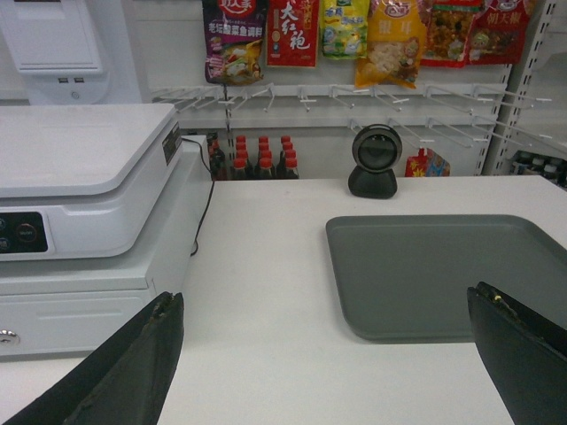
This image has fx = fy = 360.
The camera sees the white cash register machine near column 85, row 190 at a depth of 12 inches.
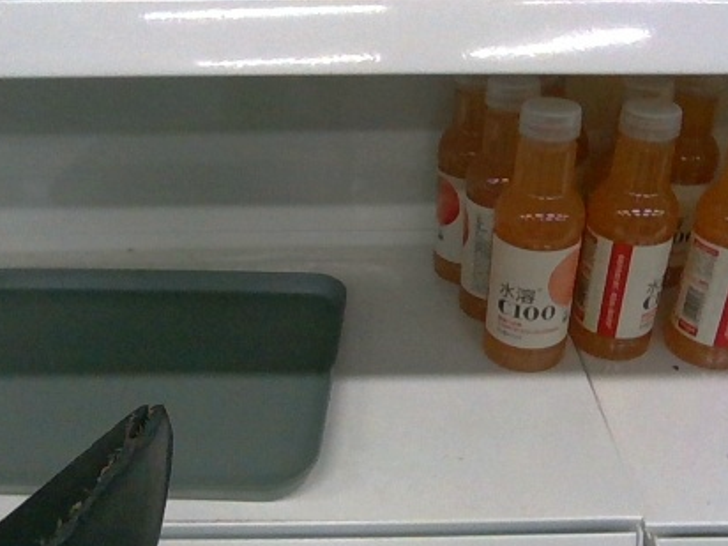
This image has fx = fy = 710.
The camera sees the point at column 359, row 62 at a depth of 11 inches.
